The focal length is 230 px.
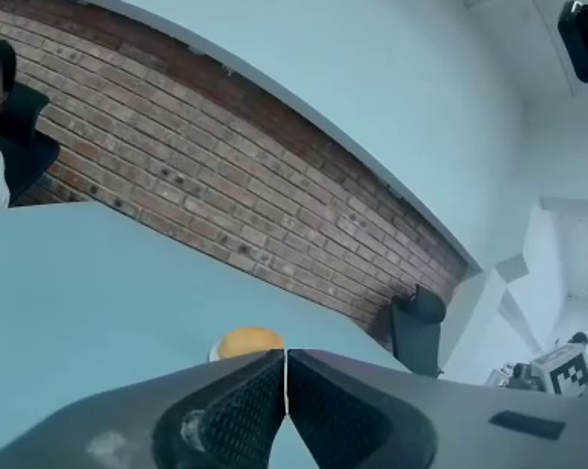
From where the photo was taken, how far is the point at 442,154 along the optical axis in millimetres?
1055

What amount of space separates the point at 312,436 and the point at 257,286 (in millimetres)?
759

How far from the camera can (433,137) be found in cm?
101.6

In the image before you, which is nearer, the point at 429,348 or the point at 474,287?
the point at 429,348

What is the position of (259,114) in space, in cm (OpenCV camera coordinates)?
(-13.3, -47.2, 83.8)

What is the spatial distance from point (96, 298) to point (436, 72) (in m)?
1.59

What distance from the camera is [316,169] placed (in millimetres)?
963

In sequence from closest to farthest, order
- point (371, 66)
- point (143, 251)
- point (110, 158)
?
point (143, 251)
point (110, 158)
point (371, 66)

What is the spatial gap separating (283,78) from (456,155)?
1.01m

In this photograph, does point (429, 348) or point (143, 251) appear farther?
point (429, 348)

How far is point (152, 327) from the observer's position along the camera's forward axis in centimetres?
29.1

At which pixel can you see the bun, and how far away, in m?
(249, 342), 0.300 m

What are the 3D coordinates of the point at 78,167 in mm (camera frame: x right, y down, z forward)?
(-772, -247, 618)

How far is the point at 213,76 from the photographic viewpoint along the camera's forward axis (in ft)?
2.45

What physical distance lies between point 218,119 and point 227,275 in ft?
1.90

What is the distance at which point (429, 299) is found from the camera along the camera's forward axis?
1.15 m

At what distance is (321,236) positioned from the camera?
40.12 inches

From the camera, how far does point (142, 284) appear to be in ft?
1.25
